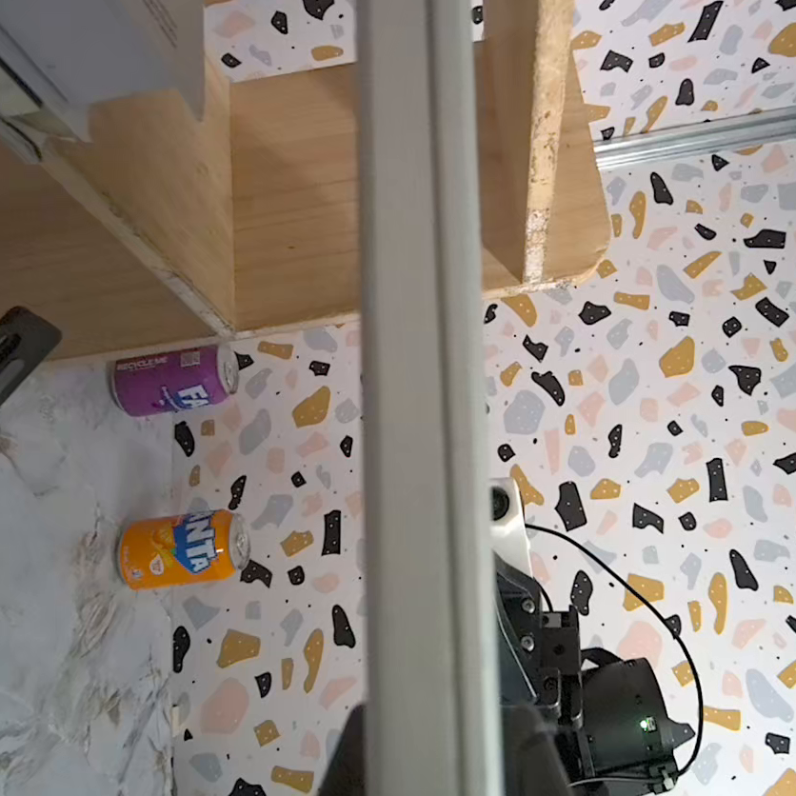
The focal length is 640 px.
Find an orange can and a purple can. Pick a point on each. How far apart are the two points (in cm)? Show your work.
Orange can: at (196, 547), depth ≈ 61.1 cm
Purple can: at (177, 380), depth ≈ 63.6 cm
Offset in the image plane ≈ 15.1 cm
Depth offset = 63.6 - 61.1 = 2.5 cm
Straight-line distance = √(offset in the image plane² + depth offset²) = √(15.1² + 2.5²) = 15.3 cm
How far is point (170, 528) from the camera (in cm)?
62.1
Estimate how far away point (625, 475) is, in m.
0.82
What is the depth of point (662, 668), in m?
0.76
